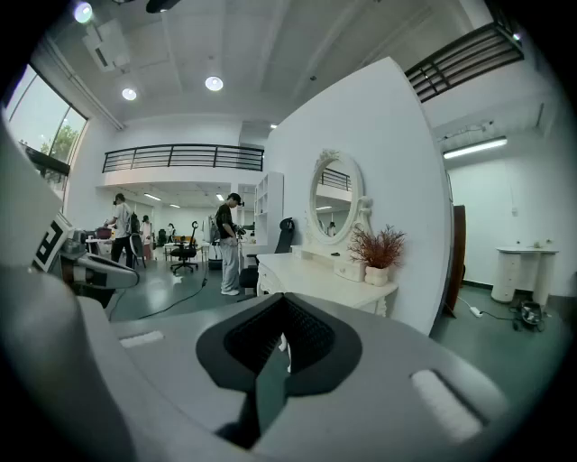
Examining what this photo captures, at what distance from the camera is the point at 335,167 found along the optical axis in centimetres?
90.7

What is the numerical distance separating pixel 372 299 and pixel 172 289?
2599mm

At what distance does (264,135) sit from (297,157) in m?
3.423

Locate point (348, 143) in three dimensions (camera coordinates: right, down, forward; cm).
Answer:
(41.4, -56.6, 79.8)

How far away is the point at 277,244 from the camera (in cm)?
198.3

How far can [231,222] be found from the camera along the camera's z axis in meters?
1.927

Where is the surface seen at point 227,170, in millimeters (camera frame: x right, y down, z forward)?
(-1764, -1648, 3648)

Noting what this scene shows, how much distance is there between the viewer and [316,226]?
1.078m

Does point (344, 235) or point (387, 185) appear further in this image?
point (344, 235)

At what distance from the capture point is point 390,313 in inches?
18.92

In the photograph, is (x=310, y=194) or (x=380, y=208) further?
(x=310, y=194)

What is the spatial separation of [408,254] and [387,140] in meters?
0.573

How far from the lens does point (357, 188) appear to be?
702mm

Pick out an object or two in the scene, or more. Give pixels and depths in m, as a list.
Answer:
- table [311, 276]: 0.677 m

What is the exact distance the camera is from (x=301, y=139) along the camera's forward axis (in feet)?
4.834

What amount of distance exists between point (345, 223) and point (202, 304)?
184.9 cm

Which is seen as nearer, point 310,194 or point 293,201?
point 310,194

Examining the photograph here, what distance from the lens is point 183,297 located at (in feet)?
4.952
